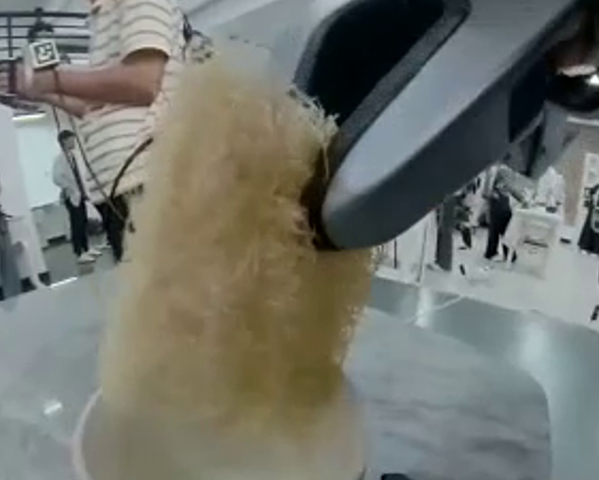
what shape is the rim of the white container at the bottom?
The rim looks round.
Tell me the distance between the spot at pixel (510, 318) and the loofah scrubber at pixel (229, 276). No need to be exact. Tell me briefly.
286 centimetres
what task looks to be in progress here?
Moving a fibrous object into or out of a container
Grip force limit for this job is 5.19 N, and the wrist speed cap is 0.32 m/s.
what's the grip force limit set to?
The grip force limit is 5.19 N.
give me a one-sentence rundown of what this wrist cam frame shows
A grey gripper finger is against a tan, fibrous, roughly cylindrical object over a white round-rimmed container on a shiny grey surface, with a person in a striped shirt and others in the background.
